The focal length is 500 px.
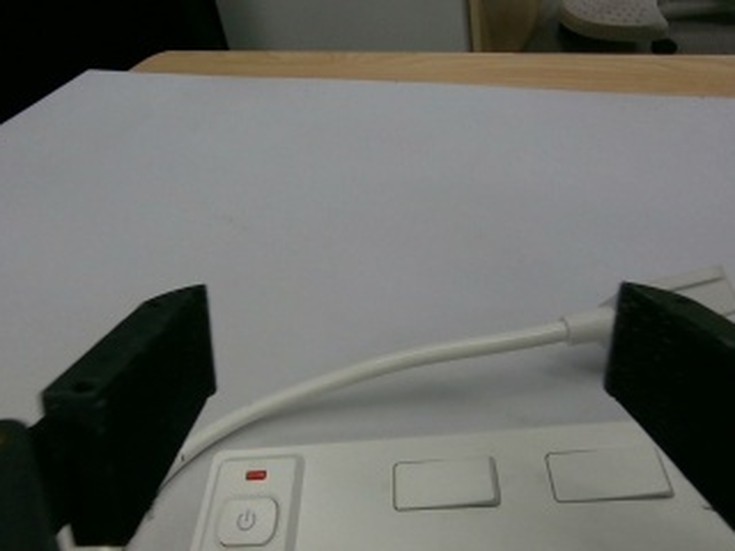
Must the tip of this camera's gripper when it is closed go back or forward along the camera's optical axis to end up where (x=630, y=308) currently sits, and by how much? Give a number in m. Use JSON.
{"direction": "back", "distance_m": 0.020}

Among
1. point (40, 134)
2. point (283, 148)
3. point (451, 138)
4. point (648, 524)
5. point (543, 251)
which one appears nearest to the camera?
point (648, 524)

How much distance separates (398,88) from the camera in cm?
37.5

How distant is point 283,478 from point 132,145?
34.8 cm

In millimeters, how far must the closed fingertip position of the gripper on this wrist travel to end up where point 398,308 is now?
112

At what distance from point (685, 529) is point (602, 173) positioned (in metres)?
0.184

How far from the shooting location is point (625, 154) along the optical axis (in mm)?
266

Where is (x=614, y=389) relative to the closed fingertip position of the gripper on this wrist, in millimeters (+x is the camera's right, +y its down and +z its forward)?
(40, 16, -14)

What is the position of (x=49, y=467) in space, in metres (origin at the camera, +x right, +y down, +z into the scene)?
(-0.040, 0.024, 0.063)

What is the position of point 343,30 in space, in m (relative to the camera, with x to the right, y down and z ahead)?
(-0.071, -0.720, 1.464)

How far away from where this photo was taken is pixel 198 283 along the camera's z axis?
0.266m

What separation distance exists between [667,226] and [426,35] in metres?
1.314

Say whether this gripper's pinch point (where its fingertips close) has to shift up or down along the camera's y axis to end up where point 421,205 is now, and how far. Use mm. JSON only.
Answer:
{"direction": "up", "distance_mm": 44}

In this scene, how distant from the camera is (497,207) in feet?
0.845

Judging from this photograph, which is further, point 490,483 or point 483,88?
point 483,88

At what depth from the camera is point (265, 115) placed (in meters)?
0.392

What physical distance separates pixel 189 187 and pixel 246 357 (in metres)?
0.165

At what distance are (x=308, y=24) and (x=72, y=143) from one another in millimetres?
1238

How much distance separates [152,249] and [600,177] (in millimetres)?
254

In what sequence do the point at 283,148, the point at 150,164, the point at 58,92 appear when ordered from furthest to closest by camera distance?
the point at 58,92, the point at 150,164, the point at 283,148

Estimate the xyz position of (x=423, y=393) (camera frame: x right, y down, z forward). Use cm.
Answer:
(2.2, 4.5, 19.2)

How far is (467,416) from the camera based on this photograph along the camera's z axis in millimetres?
181

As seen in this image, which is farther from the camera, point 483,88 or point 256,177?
point 483,88

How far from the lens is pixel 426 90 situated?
1.195 ft

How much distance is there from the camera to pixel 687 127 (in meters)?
0.271

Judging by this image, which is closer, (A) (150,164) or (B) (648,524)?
(B) (648,524)

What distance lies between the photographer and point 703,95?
309 millimetres
